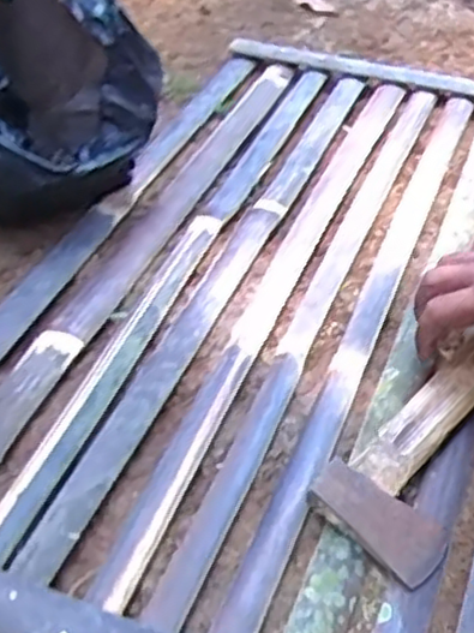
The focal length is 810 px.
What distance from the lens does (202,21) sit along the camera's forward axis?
1018 mm

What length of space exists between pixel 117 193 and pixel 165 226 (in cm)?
6.0

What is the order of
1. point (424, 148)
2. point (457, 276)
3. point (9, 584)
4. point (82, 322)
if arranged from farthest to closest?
point (424, 148) > point (82, 322) > point (457, 276) > point (9, 584)

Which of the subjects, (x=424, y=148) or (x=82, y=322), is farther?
(x=424, y=148)

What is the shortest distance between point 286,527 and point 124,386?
0.16 m

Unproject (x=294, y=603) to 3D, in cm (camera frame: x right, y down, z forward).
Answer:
(3.4, 16.9, 46.6)

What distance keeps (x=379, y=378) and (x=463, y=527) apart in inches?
5.19

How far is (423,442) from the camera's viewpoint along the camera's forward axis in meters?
0.52

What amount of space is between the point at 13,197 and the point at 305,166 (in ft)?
0.85

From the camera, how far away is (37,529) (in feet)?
1.67

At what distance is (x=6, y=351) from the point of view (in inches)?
24.60

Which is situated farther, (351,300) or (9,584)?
(351,300)

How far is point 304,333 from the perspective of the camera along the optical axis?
0.62 metres

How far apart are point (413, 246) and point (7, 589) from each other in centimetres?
40.5

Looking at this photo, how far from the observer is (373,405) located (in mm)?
560

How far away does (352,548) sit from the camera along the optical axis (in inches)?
18.98

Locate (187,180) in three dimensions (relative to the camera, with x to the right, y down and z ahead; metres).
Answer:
(-0.041, -0.123, 0.775)

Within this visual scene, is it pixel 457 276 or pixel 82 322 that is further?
pixel 82 322

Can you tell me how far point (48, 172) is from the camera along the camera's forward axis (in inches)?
26.14

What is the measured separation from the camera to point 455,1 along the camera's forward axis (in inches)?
40.92

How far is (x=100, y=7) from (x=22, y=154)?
12.6 centimetres

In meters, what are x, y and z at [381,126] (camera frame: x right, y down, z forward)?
(0.148, -0.191, 0.822)

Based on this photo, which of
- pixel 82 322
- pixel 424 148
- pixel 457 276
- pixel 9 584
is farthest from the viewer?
pixel 424 148
